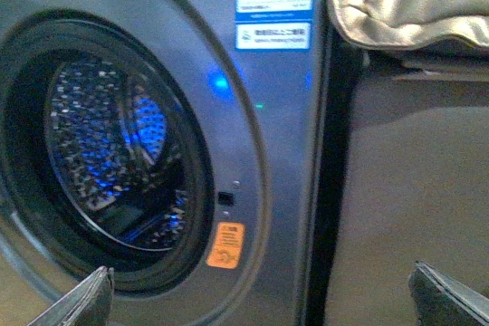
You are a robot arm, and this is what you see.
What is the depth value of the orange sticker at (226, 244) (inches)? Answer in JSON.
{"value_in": 16.0}
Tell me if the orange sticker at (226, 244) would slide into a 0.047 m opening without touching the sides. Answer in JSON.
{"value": true}
